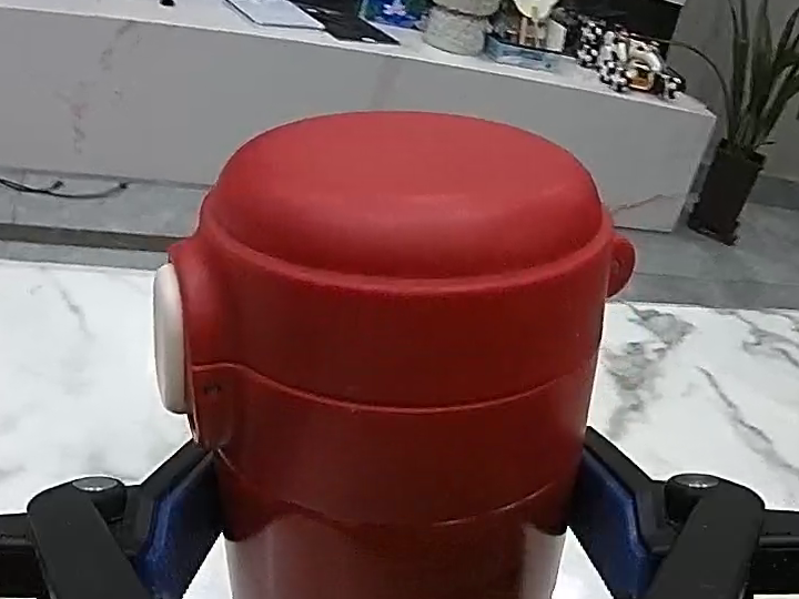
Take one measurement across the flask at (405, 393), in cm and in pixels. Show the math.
Real size ≈ 5.4 cm
Edges: (174, 382), (590, 402)
Size in the image = √((590 - 174)² + (402 - 382)²) = 416 px
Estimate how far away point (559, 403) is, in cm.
10.2
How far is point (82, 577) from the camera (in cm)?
7.6
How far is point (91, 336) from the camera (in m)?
0.428
